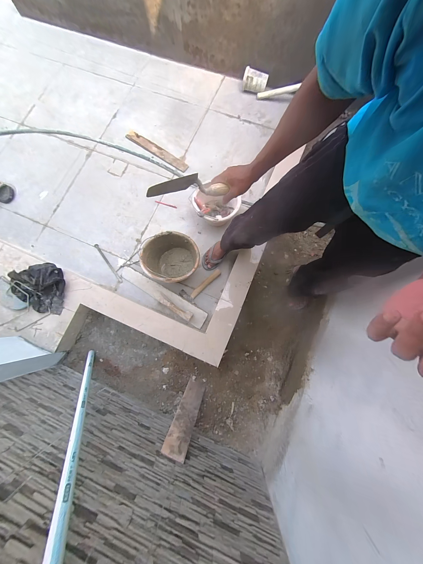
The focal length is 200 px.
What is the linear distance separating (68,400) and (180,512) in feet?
1.98

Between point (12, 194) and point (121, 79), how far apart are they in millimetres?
1093

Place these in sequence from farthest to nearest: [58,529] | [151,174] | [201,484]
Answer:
1. [151,174]
2. [201,484]
3. [58,529]

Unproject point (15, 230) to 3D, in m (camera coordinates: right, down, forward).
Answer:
(-1.209, -0.320, 1.218)

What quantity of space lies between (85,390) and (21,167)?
1488mm

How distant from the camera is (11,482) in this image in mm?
493

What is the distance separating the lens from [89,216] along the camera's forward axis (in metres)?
1.23

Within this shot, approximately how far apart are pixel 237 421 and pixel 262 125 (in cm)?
179.6

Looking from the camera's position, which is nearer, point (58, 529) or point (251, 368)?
point (58, 529)

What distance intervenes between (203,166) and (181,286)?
2.568ft

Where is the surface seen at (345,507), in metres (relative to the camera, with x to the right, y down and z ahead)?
(0.323, 0.542, 0.474)

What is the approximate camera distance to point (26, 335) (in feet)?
3.32

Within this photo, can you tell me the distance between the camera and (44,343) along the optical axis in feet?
3.27

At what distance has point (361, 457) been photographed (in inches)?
19.41

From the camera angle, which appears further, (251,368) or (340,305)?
(251,368)

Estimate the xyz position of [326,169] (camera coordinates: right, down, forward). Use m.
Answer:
(0.272, -0.267, 0.465)

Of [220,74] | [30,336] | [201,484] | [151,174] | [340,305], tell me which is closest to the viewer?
[201,484]

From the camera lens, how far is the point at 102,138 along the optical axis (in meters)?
1.32

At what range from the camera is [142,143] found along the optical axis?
51.13 inches

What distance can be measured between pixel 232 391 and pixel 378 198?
1.09m

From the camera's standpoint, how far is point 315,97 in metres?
0.34

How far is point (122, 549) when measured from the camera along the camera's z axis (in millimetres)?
460

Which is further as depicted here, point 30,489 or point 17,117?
point 17,117
